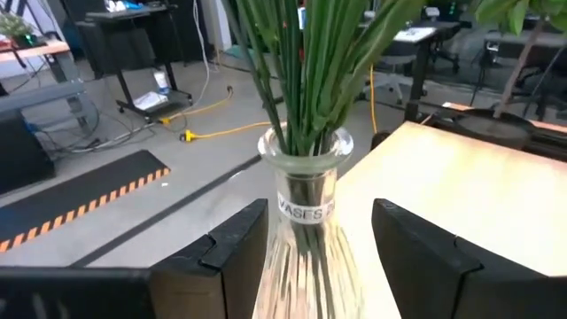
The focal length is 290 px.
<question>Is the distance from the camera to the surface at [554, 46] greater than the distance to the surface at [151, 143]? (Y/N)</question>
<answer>N.</answer>
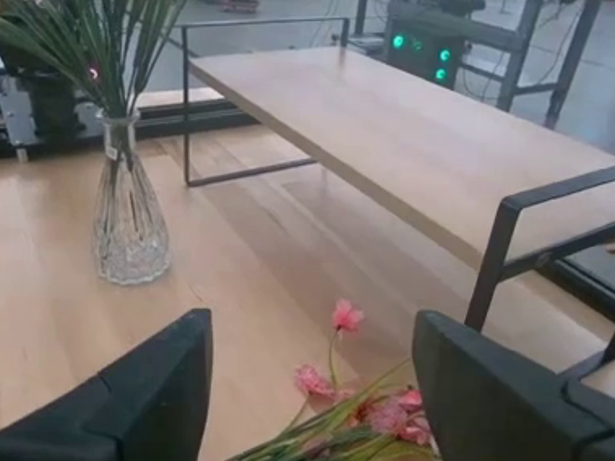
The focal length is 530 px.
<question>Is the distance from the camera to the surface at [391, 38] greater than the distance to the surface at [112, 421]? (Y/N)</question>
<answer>Y.</answer>
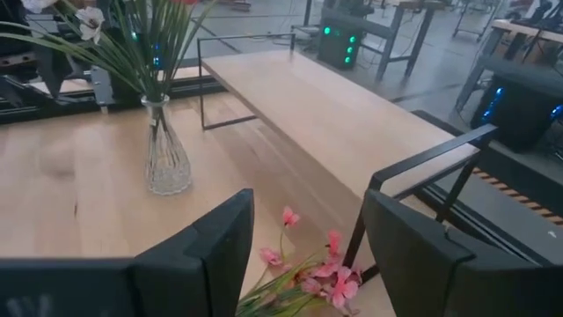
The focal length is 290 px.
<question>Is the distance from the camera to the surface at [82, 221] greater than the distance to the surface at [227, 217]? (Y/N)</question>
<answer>Y.</answer>
